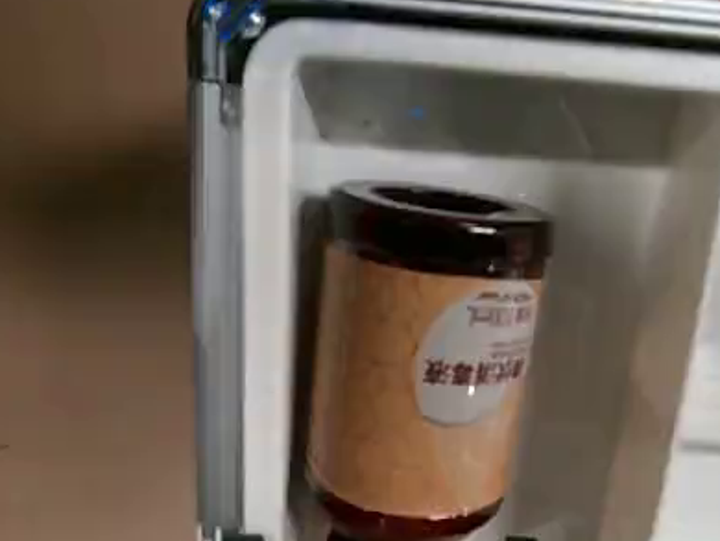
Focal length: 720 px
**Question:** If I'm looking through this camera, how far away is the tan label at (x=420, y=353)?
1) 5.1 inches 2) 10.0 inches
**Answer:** 1)

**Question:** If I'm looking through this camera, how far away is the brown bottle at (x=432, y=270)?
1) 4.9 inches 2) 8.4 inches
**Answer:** 1)

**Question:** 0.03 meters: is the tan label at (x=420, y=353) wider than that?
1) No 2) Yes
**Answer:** 2)

